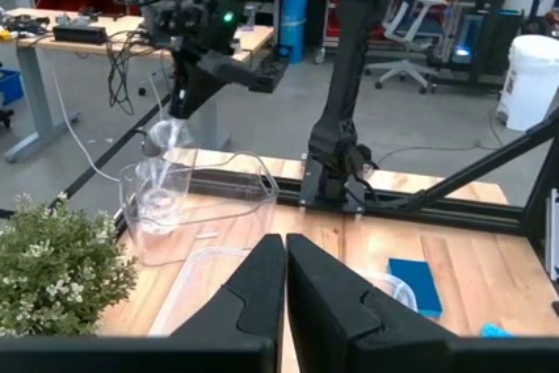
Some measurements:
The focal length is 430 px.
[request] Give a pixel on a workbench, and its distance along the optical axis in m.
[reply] [124, 25], 2.33 m
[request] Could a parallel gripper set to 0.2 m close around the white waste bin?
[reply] no
